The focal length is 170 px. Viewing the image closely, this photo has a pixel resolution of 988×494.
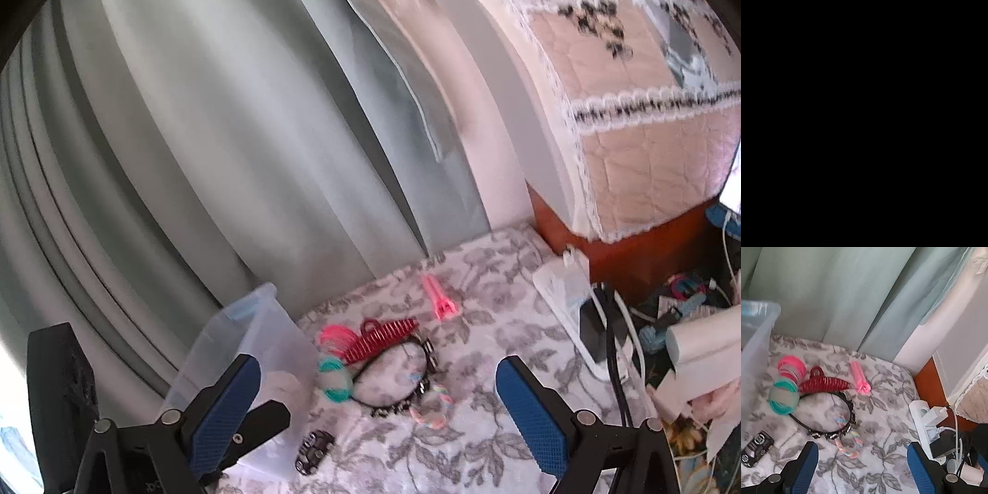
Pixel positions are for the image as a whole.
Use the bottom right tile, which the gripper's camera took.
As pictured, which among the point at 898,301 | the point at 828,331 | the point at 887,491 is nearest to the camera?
the point at 887,491

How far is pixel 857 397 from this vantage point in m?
0.412

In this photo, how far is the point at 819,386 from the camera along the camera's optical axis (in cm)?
34.8

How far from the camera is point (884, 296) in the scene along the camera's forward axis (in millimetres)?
385

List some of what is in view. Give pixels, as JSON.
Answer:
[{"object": "clear container", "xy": [756, 354]}]

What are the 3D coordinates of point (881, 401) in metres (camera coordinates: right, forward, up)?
(0.044, 0.431, -0.078)

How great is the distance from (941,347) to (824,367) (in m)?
0.343

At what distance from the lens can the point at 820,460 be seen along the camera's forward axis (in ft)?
0.866

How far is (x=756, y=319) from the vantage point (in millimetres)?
300

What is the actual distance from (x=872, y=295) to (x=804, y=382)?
24.9cm

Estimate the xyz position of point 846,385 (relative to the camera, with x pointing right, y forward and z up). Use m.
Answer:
(-0.041, 0.388, -0.034)

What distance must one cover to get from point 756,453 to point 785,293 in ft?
1.179

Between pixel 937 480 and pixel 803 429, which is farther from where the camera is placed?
pixel 803 429

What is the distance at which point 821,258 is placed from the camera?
1.052 feet

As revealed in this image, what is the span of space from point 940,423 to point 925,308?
1.017 ft

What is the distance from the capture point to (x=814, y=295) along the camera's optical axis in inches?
15.19

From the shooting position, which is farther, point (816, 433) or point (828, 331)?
point (828, 331)

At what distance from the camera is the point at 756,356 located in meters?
0.247
